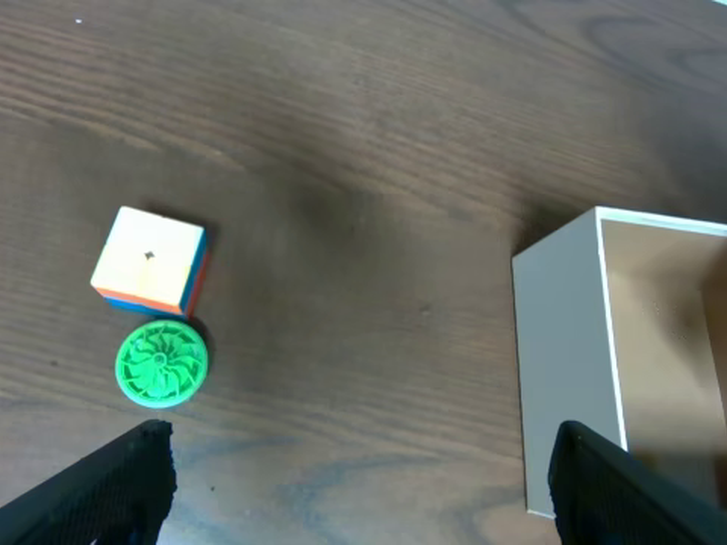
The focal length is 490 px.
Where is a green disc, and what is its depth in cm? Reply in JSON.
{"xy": [161, 358], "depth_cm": 28.8}
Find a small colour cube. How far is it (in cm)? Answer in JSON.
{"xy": [147, 274], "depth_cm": 27.7}
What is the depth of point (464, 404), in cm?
34.9
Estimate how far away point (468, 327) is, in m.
0.367
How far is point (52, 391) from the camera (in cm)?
29.3
